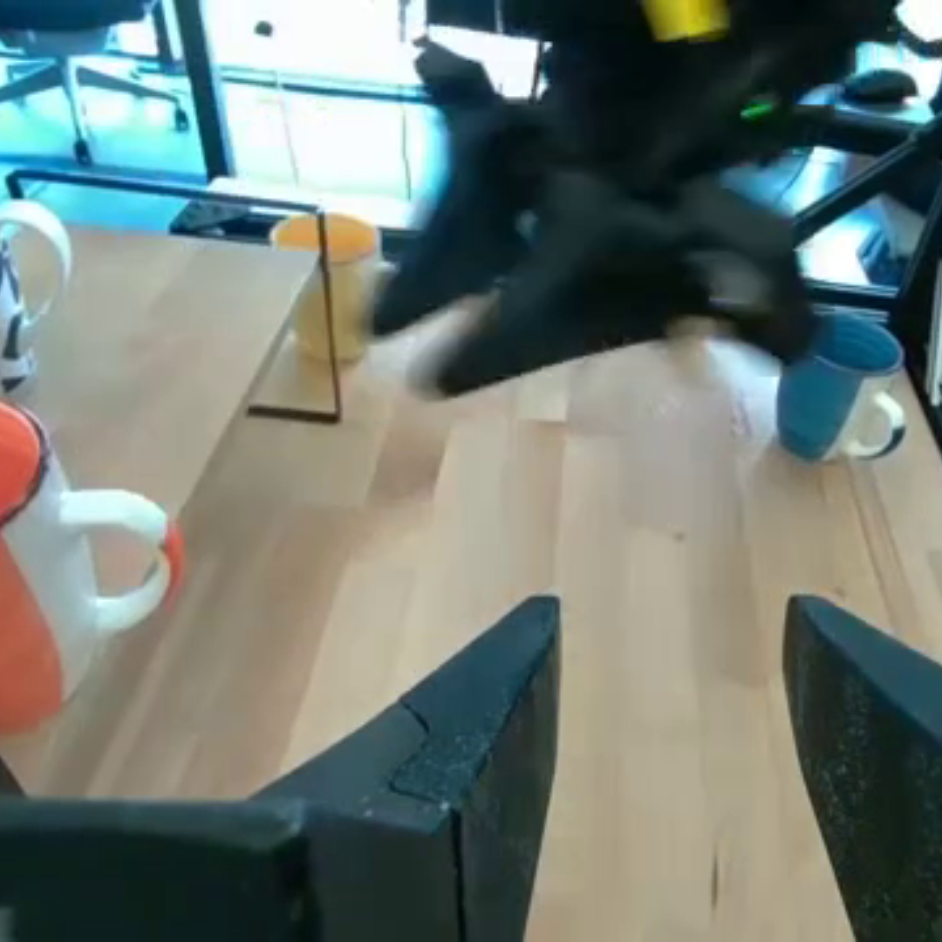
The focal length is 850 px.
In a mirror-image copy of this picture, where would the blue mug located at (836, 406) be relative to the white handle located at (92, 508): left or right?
Left
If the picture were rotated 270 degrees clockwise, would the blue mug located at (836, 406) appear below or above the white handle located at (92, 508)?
Above
